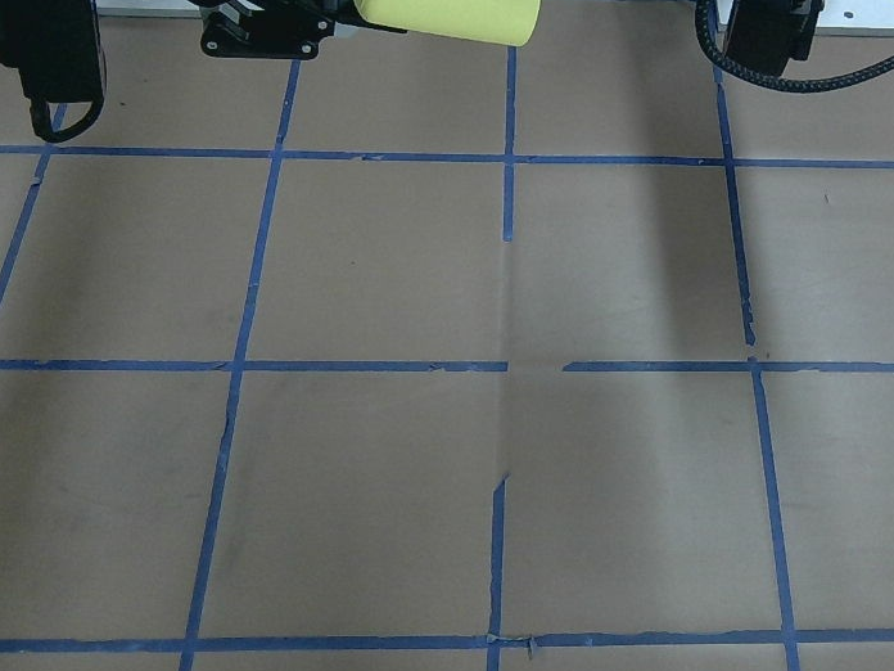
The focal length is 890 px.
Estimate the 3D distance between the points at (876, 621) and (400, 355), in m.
0.482
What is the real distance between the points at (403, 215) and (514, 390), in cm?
22.5
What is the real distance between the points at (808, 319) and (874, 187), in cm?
18.6
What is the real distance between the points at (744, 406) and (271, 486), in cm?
43.4
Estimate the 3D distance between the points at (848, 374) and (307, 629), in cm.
53.5
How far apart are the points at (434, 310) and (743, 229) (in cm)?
32.9
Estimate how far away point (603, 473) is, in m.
0.804
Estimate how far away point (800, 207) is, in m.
0.954
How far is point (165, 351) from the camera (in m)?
0.840
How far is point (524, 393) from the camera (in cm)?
83.7
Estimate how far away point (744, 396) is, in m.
0.849
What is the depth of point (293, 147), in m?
0.966
